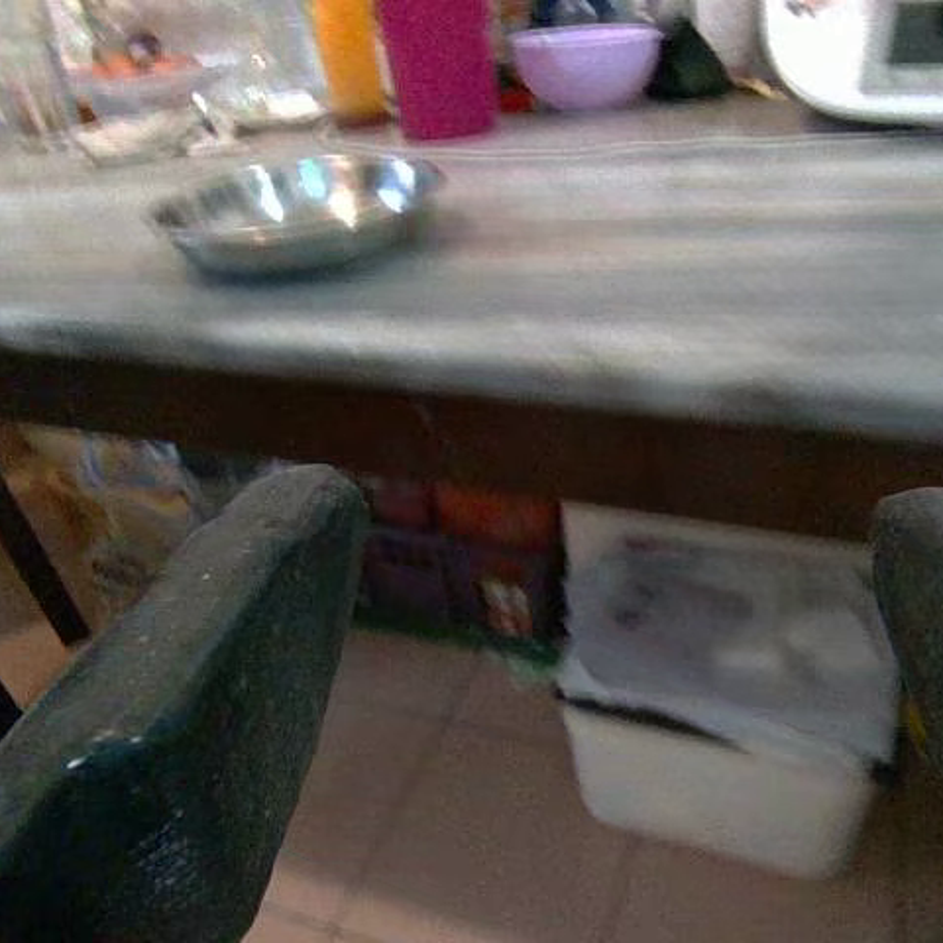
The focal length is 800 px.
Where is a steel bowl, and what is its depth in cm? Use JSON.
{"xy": [293, 209], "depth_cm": 47.8}
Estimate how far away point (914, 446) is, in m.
0.275
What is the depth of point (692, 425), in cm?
30.0
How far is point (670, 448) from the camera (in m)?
0.312
